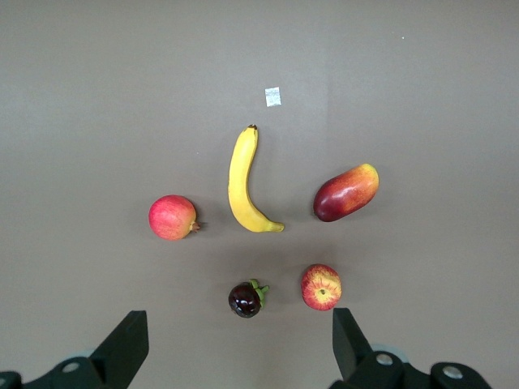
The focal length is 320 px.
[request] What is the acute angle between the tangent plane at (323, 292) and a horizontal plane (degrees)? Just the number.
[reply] 10
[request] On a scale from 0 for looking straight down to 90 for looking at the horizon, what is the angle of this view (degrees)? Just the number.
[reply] 11
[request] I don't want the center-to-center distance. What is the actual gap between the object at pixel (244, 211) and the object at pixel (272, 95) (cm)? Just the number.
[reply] 4.2
